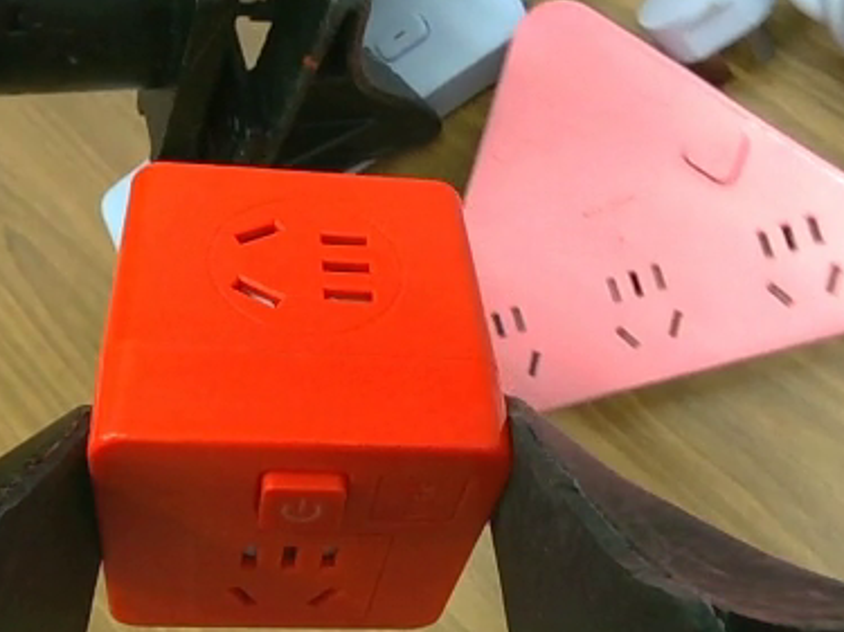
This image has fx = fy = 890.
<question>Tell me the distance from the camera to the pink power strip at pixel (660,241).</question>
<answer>The pink power strip at pixel (660,241) sits about 0.251m away.</answer>
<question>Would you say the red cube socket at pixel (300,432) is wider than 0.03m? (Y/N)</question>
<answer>Y</answer>
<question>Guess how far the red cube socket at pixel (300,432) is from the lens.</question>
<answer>Around 0.119m.</answer>
